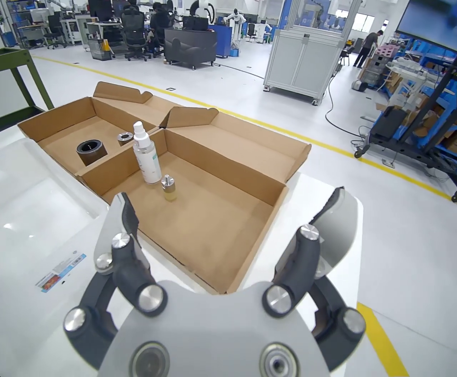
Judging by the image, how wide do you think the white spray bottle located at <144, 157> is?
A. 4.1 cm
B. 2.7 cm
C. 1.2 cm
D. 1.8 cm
A

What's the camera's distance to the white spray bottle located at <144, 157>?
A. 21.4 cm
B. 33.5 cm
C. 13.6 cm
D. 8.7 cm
B

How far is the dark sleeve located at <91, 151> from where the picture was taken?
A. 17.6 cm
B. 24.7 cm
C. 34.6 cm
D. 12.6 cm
C

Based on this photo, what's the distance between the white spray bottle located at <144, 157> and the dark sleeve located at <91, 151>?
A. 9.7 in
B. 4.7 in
B

